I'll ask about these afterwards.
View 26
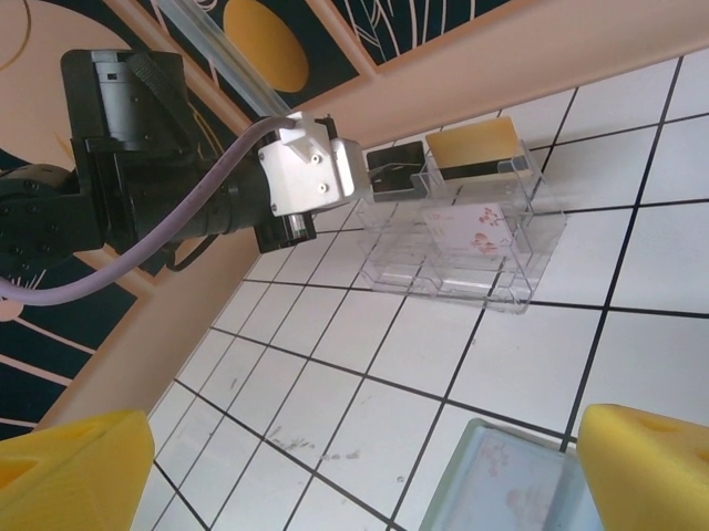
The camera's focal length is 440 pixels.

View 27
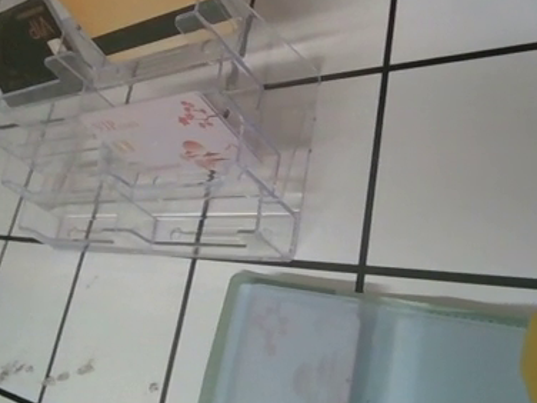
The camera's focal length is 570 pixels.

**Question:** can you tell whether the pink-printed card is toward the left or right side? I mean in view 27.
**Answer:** left

